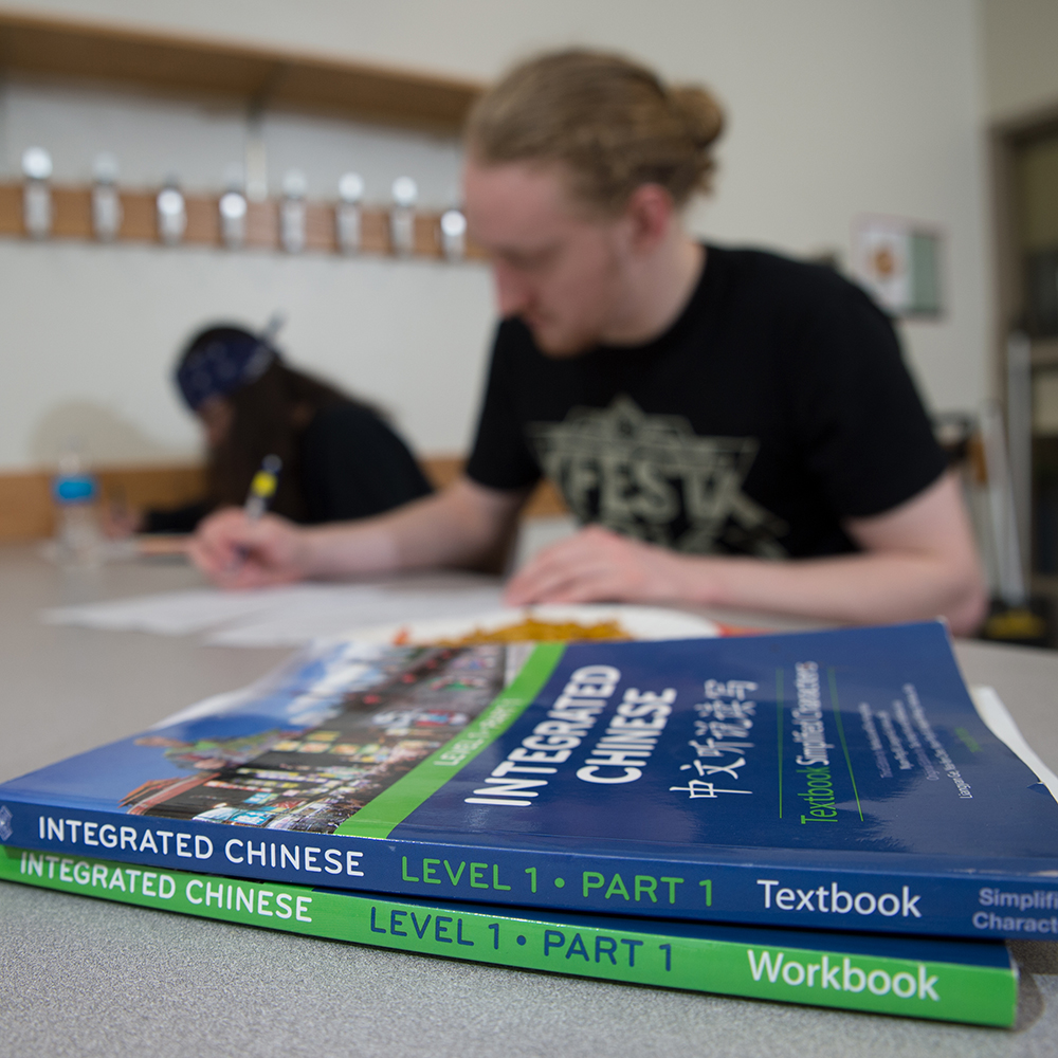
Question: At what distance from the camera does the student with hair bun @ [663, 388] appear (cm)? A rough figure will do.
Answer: 115 cm

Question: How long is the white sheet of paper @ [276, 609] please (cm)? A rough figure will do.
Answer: 32 cm

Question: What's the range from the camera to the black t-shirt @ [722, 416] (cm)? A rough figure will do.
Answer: 113 cm

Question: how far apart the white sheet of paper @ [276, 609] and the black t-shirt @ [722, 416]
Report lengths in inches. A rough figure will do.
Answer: 15 in

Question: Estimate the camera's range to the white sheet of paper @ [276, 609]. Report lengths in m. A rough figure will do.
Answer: 1.03 m

